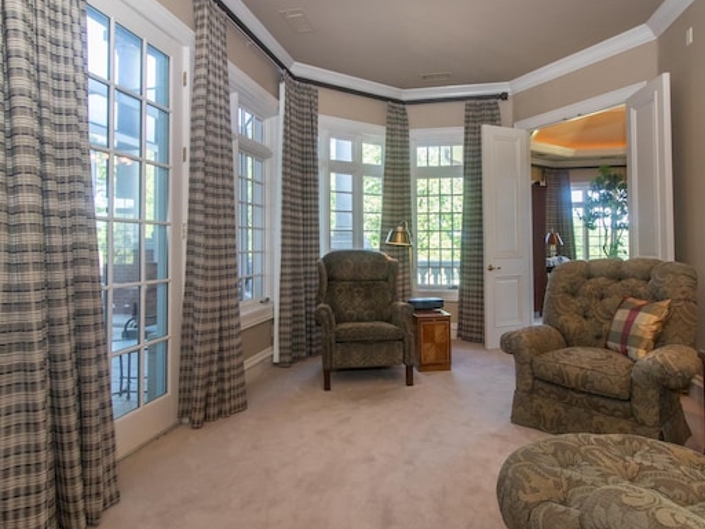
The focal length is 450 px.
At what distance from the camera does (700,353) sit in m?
1.96

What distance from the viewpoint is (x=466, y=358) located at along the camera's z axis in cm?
411

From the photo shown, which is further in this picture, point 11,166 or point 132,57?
point 132,57

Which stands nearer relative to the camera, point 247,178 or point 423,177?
point 247,178

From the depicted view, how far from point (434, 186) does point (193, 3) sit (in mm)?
3147

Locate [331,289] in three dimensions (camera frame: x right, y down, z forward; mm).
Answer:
(-176, 222, 3856)

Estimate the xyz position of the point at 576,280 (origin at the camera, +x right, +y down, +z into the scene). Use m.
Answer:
(1.43, 0.10, 2.78)

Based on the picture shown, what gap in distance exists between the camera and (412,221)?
16.6ft

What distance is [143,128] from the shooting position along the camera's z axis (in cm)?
245

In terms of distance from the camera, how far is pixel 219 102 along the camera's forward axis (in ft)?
9.31

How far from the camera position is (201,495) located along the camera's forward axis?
189 cm

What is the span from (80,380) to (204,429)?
107 cm

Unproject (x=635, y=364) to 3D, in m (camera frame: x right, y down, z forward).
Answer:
(1.39, 0.49, 2.11)

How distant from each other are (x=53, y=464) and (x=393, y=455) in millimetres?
1411

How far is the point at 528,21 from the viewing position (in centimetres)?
343

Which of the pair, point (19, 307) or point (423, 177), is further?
point (423, 177)

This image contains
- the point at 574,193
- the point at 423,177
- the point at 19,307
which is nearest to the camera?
the point at 19,307

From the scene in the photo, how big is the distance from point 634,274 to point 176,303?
2710 millimetres

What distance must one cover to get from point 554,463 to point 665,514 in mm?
563

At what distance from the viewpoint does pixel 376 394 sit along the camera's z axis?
10.4ft

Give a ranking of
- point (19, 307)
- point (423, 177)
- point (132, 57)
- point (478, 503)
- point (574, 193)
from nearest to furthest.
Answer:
point (19, 307)
point (478, 503)
point (132, 57)
point (423, 177)
point (574, 193)

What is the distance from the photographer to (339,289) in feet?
12.7

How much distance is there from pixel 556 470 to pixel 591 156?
7340mm
